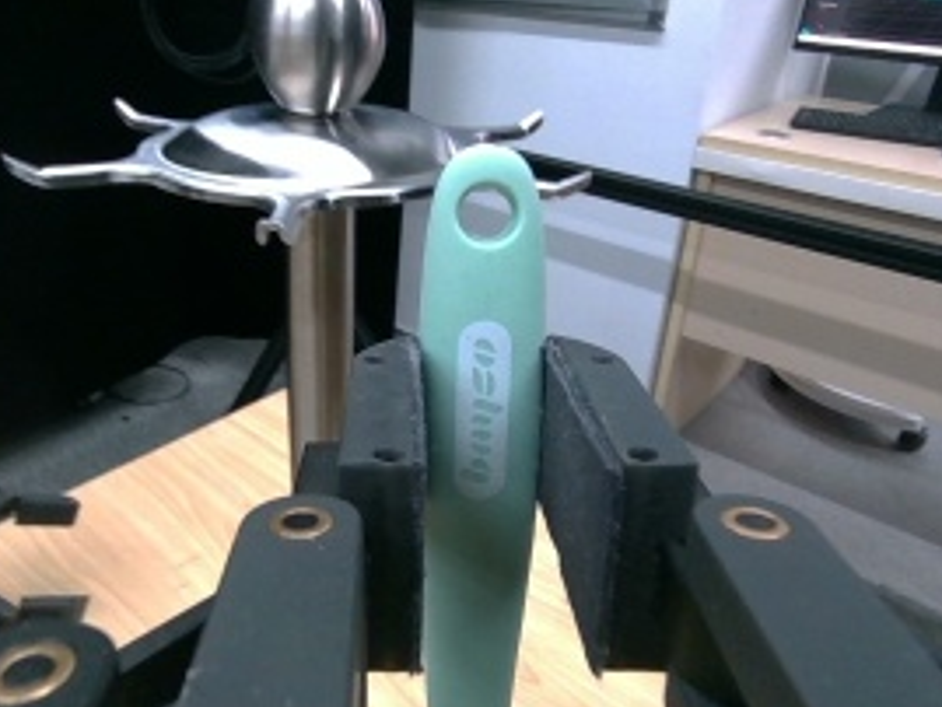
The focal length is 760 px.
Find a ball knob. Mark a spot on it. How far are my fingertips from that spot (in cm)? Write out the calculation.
Where the fingertips would meet: pixel (475, 397), depth ≈ 11.2 cm
Ball knob: pixel (316, 29), depth ≈ 16.3 cm
Ahead = object depth - fingertip depth = 16.3 - 11.2 = 5.1 cm
Right of the fingertips ≈ -3.0 cm
Down from the fingertips ≈ -7.6 cm
Distance = √(ahead² + right² + down²) = √(5.1² + (-3.0)² + (-7.6)²) = 9.6 cm
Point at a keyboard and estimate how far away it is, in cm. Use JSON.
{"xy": [915, 127], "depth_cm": 144.0}
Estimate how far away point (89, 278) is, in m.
1.72
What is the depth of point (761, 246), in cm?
146.6
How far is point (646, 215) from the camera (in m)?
1.56
